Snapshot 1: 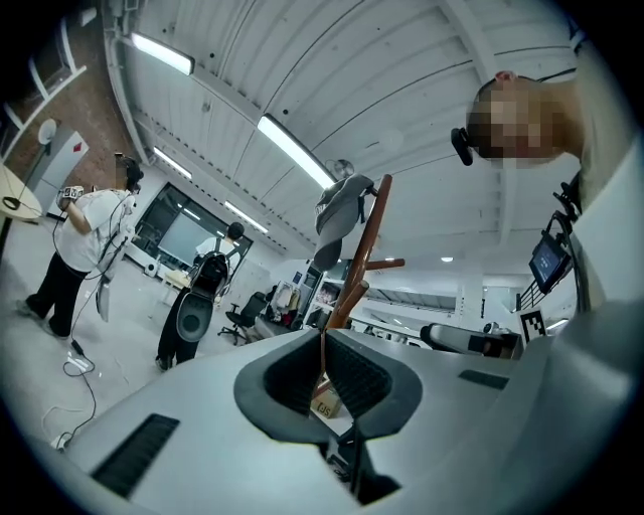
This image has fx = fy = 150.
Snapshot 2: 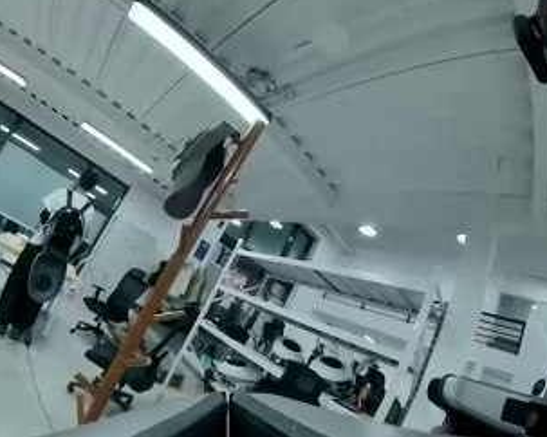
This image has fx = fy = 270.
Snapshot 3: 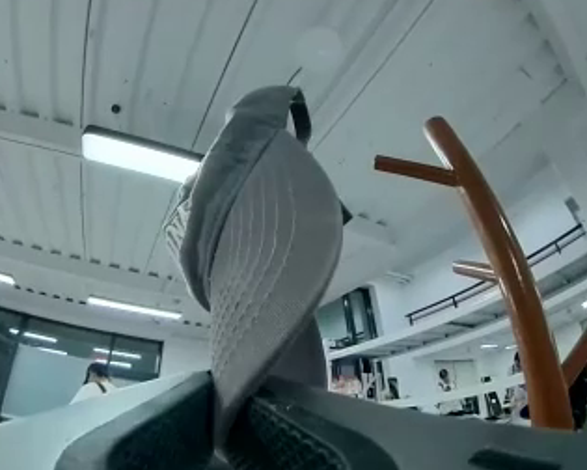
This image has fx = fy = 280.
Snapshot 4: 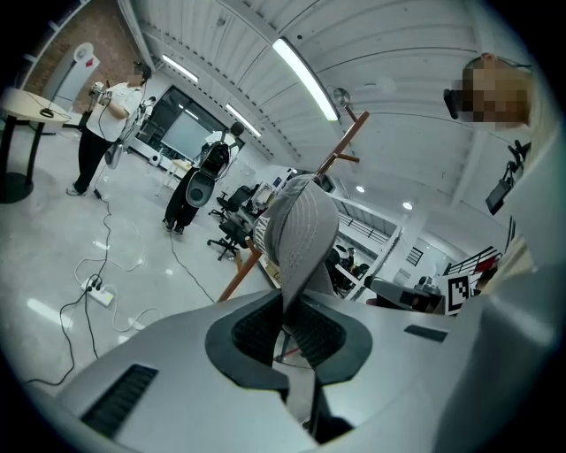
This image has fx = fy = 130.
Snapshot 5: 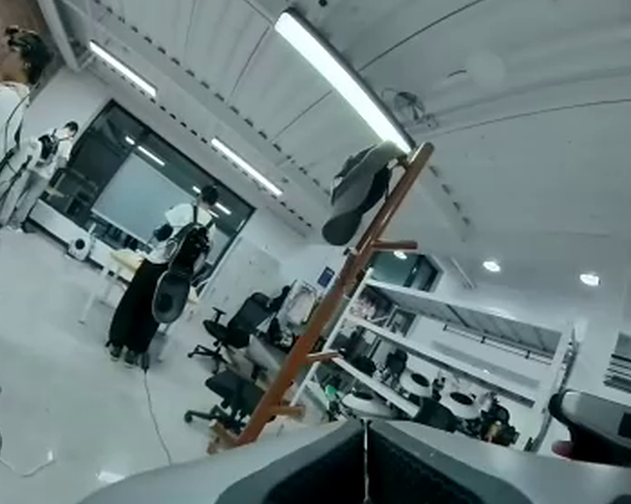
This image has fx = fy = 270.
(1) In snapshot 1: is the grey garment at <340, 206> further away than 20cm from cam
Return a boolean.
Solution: true
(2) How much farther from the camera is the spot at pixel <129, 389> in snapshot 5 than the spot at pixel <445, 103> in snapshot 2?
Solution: 27.8cm
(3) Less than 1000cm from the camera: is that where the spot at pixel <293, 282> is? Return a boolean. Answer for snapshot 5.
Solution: true
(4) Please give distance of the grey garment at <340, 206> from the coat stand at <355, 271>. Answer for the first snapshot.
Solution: 13.0cm
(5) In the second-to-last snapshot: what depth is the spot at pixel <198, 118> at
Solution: 350.6cm
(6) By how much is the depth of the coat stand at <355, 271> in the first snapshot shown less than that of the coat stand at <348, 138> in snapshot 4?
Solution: 17.5cm
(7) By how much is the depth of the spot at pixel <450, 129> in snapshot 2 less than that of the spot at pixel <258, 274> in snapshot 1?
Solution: 297.7cm
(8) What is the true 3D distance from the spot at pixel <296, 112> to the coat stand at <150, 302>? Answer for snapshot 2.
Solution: 213.7cm
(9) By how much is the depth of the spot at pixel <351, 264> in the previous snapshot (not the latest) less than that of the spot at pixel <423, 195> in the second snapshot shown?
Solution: 61.3cm
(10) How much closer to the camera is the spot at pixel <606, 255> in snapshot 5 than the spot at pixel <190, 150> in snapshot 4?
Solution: 235.7cm
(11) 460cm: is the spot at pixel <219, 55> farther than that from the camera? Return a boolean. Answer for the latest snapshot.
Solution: false
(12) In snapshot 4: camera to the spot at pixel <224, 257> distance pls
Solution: 209.9cm
